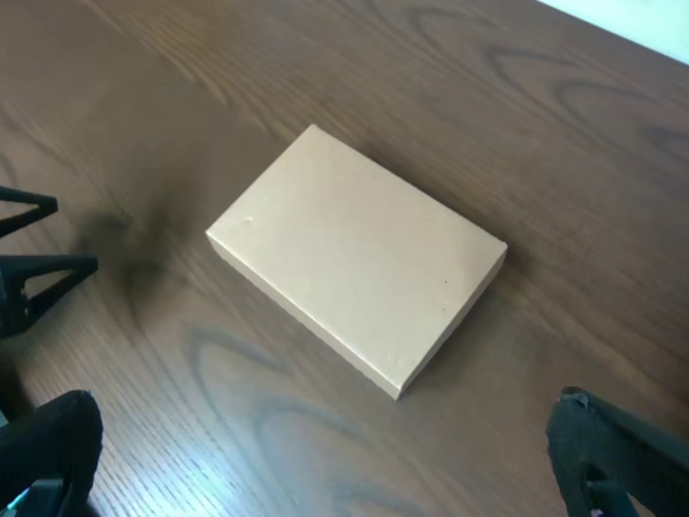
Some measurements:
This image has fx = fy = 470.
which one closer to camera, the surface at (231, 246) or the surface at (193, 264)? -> the surface at (231, 246)
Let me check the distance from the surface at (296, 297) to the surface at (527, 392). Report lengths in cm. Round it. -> 22cm
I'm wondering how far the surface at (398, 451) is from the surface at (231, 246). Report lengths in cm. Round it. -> 22cm
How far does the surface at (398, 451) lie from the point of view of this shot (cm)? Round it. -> 40cm
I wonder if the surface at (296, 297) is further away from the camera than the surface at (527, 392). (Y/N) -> N
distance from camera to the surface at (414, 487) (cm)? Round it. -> 38cm
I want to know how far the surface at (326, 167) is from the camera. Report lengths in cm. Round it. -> 39cm
